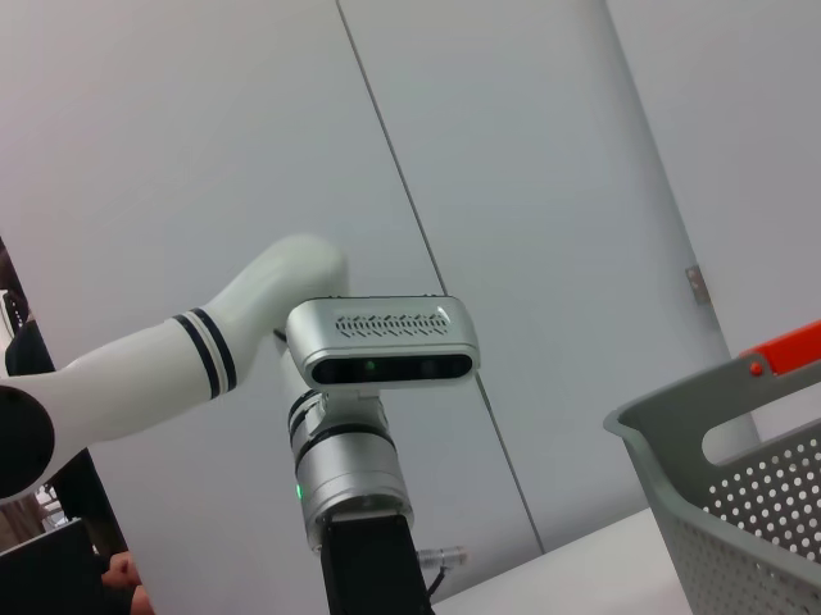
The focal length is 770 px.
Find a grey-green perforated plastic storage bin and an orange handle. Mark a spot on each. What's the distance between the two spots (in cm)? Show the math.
Grey-green perforated plastic storage bin: at (745, 518), depth ≈ 52.2 cm
Orange handle: at (797, 349), depth ≈ 53.4 cm
Gap in the image plane ≈ 11.9 cm
Depth gap = 53.4 − 52.2 = 1.2 cm
Straight-line distance = √(gap in the image plane² + depth gap²) = √(11.9² + 1.2²) = 12.0 cm
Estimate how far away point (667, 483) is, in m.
0.425
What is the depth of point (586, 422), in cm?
85.1
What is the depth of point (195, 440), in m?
0.799
